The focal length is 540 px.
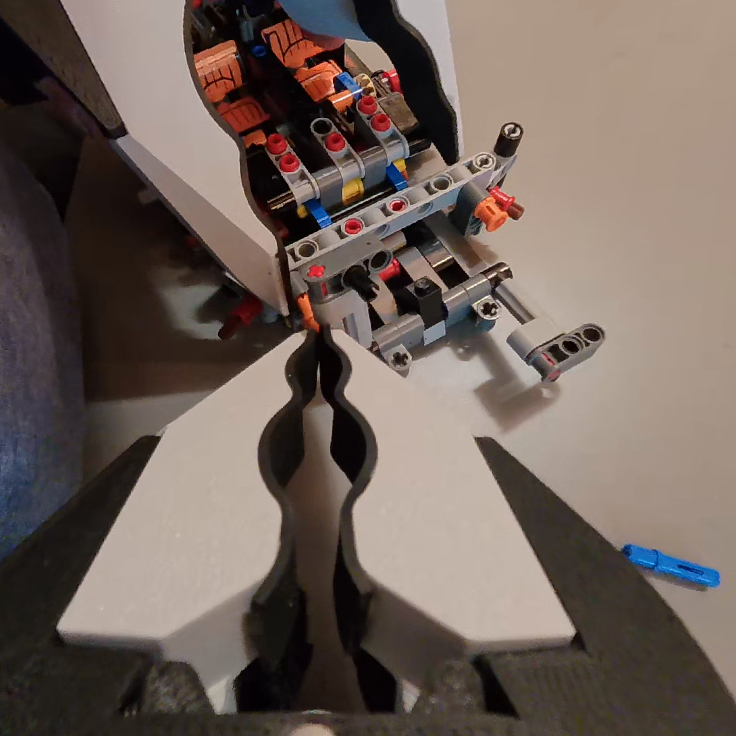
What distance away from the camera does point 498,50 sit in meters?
0.243

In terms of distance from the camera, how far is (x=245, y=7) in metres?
0.183

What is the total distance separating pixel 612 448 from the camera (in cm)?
17.3

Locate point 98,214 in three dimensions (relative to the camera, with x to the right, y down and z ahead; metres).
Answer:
(-0.100, -0.056, 0.192)

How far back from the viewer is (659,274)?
0.660 feet

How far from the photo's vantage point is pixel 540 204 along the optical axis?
0.689 feet

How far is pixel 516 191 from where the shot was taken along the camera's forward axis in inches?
8.34

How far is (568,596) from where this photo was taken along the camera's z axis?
7.0cm

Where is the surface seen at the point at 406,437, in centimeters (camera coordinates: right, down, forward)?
(0.6, 1.2, 9.5)

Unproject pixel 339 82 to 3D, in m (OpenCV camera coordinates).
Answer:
(-0.010, -0.093, 0.181)

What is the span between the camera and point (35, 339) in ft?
0.424

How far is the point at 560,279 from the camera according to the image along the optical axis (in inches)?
7.77
